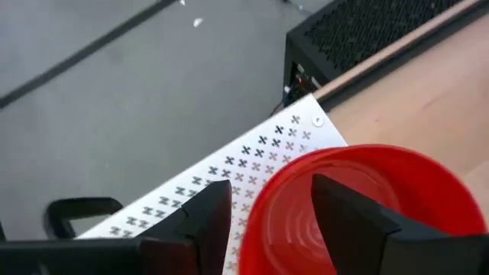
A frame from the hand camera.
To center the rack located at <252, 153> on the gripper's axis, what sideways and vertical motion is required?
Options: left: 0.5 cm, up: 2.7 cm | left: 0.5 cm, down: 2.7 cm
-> left: 0.5 cm, down: 2.7 cm
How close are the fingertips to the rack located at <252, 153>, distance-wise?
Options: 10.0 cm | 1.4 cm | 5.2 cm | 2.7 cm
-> 10.0 cm
